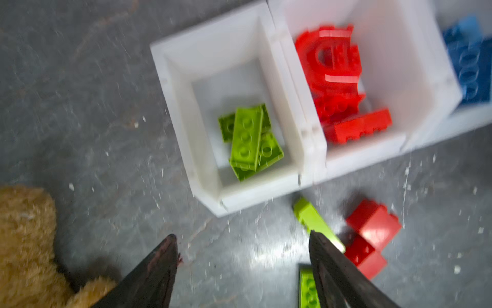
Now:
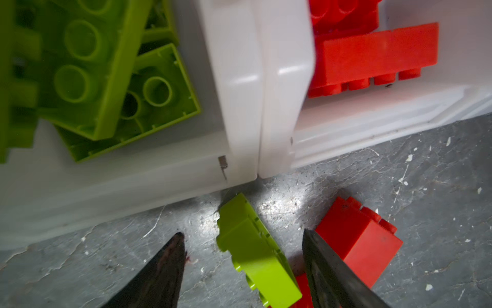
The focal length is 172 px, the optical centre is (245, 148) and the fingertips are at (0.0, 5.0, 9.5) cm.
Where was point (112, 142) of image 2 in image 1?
[250, 173]
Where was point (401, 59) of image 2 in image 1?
[373, 124]
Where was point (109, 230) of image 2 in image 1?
[239, 217]
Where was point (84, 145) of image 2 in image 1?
[242, 174]
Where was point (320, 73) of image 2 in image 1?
[334, 137]
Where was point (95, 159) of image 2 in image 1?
[244, 180]
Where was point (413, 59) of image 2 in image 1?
[379, 123]
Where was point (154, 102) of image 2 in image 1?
[265, 155]
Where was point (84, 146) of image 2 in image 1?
[242, 175]
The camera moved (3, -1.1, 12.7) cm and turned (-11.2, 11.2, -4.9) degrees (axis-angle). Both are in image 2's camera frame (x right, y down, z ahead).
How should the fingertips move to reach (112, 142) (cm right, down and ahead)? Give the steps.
Match in image 1: (250, 173)
Lens distortion: small
Corrected for the turn = (250, 173) rotated by (11.2, -11.2, 4.9) degrees = (215, 138)
Disparity in x = 215 - 112 = 103 px
Pixels from centre = 215 - 245 = -30 px
Depth = (focal length * move right - pixels from centre * move ahead) / disparity = (172 * 3 - (-30) * 12.7) / 103 = (516 - (-381)) / 103 = 897 / 103 = 8.7 cm
Right of the camera = (x - centre x) * depth / focal length = (112 - 245) * 8.7 / 172 = -6.7 cm
Down from the camera = (y - centre y) * depth / focal length = (142 - 148) * 8.7 / 172 = -0.3 cm
Offset = (right, down, depth) - fingertips = (-6.7, -0.3, 8.7) - (0.0, 5.0, 9.5) = (-6.7, -5.3, -0.8) cm
Between the fingers? no
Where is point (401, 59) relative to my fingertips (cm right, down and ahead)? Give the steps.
Match in image 1: (373, 124)
Lens distortion: small
Corrected for the turn = (373, 124) rotated by (11.2, -11.2, 4.9) degrees = (333, 102)
Disparity in x = 333 - 401 = -68 px
Pixels from centre = 333 - 245 = 88 px
Depth = (focal length * move right - pixels from centre * move ahead) / disparity = (172 * 3 - 88 * 12.7) / (-68) = (516 - 1117.6) / (-68) = -601.6 / (-68) = 8.8 cm
Right of the camera ≈ 8.0 cm
Down from the camera ≈ -4.3 cm
Offset = (right, down, depth) - fingertips = (8.0, -4.3, 8.8) - (0.0, 5.0, 9.5) = (8.0, -9.3, -0.7) cm
Between the fingers? no
